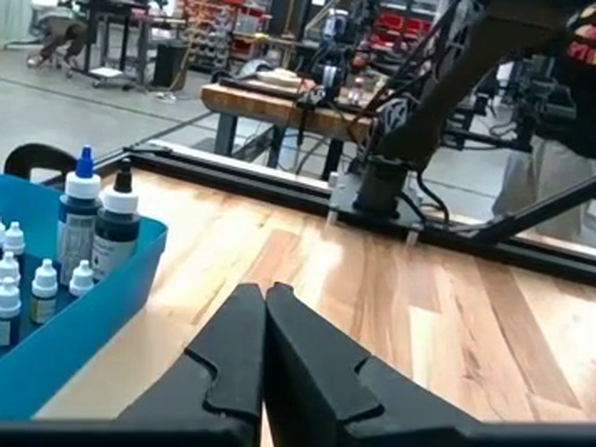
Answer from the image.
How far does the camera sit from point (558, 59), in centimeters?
Approximately 180.7 centimeters
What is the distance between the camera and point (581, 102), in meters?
Approximately 1.800 meters
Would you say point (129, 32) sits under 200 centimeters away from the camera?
No
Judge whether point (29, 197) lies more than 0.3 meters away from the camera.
Yes
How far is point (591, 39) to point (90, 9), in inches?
Approximately 151.2 inches
